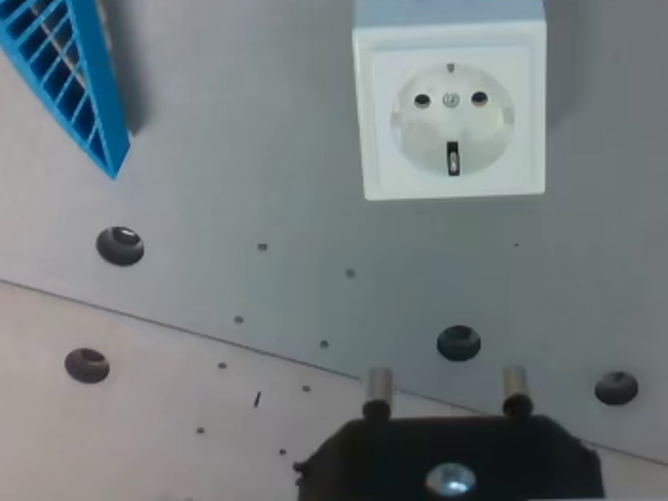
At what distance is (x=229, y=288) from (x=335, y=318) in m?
0.044

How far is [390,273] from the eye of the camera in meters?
0.452

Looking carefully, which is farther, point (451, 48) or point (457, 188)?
point (457, 188)

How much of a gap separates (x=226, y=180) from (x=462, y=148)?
9.9 centimetres

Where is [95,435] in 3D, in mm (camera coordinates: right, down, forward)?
(-101, 78, 502)

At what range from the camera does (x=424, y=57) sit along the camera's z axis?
356mm

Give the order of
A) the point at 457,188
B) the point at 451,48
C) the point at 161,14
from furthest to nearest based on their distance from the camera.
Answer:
the point at 161,14
the point at 457,188
the point at 451,48

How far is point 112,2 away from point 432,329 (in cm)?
17.5

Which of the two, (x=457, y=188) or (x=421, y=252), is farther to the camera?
(x=421, y=252)

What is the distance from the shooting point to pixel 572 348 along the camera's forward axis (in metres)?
0.464

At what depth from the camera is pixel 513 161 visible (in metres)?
0.371

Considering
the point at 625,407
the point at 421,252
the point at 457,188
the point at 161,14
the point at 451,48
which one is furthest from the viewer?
the point at 625,407

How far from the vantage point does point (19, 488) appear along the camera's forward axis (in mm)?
520

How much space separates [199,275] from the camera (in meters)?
0.458

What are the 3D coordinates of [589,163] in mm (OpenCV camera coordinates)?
(95, -33, 422)

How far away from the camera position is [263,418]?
0.491m

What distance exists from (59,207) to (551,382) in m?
0.208

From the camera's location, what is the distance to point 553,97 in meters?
0.410

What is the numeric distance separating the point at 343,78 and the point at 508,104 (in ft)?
0.236

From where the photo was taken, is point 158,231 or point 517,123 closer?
point 517,123

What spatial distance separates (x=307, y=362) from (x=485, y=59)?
0.557 feet

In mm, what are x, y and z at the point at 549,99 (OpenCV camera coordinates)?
(77, -55, 411)

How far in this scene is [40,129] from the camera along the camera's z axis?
43.2 centimetres
